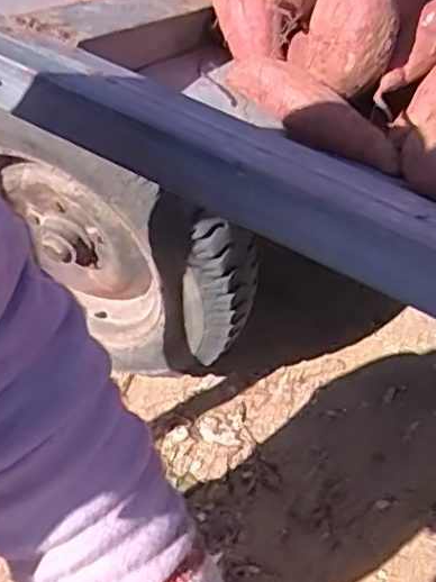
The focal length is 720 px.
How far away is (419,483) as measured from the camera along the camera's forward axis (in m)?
1.274

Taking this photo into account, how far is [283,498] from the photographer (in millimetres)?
1256

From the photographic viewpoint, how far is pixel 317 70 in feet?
1.775

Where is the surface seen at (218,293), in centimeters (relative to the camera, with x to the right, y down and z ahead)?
(0.0, 0.4, 108.2)

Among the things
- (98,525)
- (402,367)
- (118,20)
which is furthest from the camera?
(402,367)

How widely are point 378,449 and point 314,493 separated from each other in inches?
5.98

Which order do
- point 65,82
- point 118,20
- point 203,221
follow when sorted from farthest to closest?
1. point 203,221
2. point 118,20
3. point 65,82

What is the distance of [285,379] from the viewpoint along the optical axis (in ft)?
4.652

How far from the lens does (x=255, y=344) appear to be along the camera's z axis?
5.751 ft

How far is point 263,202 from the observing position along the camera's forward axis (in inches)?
14.87

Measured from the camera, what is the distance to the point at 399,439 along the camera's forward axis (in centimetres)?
133.3

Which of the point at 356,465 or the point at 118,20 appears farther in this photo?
the point at 356,465

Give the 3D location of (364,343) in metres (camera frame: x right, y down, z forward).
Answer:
(0.299, 0.106, 1.492)

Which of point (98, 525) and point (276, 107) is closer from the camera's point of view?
point (98, 525)

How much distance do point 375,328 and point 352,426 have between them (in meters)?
0.266

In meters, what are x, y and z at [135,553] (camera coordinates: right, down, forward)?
(-0.034, 0.106, 0.294)

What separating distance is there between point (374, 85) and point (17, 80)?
0.264m

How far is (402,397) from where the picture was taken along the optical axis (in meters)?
1.397

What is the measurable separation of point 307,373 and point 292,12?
0.999 meters

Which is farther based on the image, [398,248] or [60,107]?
[60,107]

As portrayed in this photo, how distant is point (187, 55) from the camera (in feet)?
1.975

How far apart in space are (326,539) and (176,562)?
3.193 feet

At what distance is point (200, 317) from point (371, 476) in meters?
0.445
